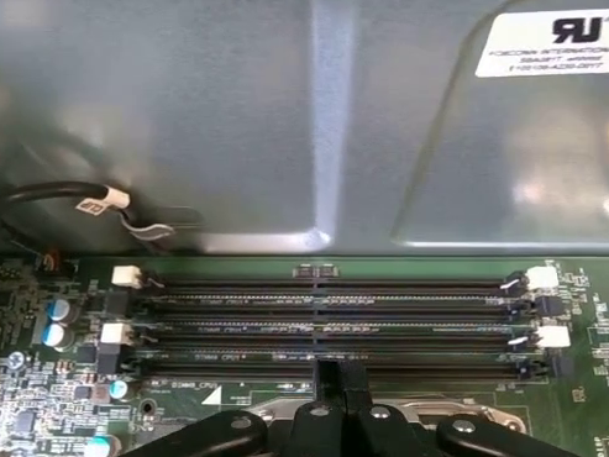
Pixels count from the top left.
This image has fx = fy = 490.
> Find the depth of the case wall @ (578, 41). [millimetres] Just the number.
87
> How far does the spot at (297, 67) lie from the point of view of this shot, in millimetres? Just the number.
99
> What's the distance from my viewpoint to the spot at (302, 371), in millimetres? Just the number.
173
> Please give distance of the case wall @ (578, 41) from the spot at (266, 163). [millimetres] Just the number.
79
> how far the spot at (101, 251) from the spot at (189, 287)
[millimetres] Just the number.
38
> Which one is closer to the lens, the spot at (189, 287) or the spot at (266, 163), in this image?
spot at (266, 163)
> Give me the range from the camera to the spot at (101, 251). [millimetres] Just the number.
189
